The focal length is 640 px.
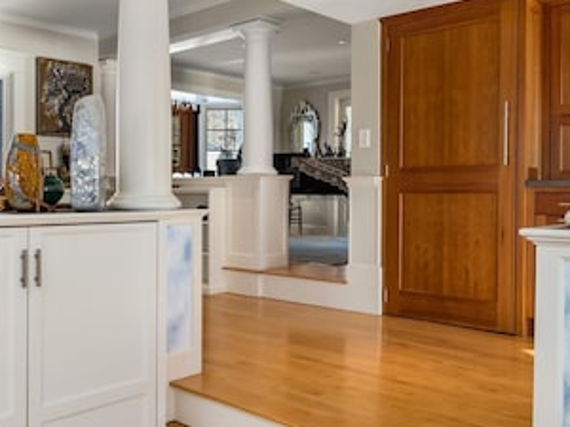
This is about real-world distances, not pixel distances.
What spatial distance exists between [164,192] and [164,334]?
0.69 metres

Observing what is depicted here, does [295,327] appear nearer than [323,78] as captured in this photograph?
Yes

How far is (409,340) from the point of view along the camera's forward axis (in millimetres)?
3901

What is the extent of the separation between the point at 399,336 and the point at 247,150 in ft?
7.29

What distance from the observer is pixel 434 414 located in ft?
8.50

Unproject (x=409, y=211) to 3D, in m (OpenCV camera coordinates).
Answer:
(0.85, -0.01, 4.61)

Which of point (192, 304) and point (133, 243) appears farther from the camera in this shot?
point (192, 304)

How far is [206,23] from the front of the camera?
5542 millimetres

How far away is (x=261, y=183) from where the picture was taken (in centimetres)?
537

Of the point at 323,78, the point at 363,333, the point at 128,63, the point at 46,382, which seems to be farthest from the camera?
the point at 323,78

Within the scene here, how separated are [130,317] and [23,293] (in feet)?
1.63

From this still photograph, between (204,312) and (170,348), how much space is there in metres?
1.77

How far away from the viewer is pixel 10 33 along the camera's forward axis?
18.5 ft

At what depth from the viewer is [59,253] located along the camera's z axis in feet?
7.02

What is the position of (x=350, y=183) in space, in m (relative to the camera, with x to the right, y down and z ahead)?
(0.46, -0.23, 4.81)

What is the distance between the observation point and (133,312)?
7.98 feet

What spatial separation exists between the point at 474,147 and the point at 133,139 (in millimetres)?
2382

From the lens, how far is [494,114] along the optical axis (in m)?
4.20

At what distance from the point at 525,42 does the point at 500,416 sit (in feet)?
7.91

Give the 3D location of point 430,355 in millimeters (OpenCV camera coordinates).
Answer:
(755, 758, 3540)

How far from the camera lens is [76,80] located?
619 centimetres

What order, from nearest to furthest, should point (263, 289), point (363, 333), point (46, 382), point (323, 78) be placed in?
point (46, 382)
point (363, 333)
point (263, 289)
point (323, 78)

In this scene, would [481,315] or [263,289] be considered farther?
[263,289]
